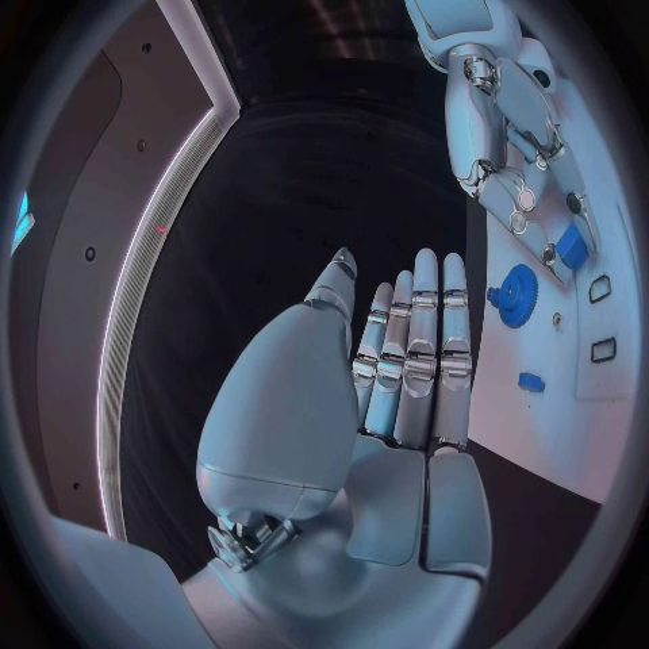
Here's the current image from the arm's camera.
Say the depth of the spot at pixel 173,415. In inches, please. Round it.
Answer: about 27 inches
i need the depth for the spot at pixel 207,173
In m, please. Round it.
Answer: about 1.03 metres
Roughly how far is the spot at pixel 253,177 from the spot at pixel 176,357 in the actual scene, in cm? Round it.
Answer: about 88 centimetres
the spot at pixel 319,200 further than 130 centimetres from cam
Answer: nope
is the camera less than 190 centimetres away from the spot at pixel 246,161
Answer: yep
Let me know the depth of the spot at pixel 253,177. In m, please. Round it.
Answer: about 0.86 metres
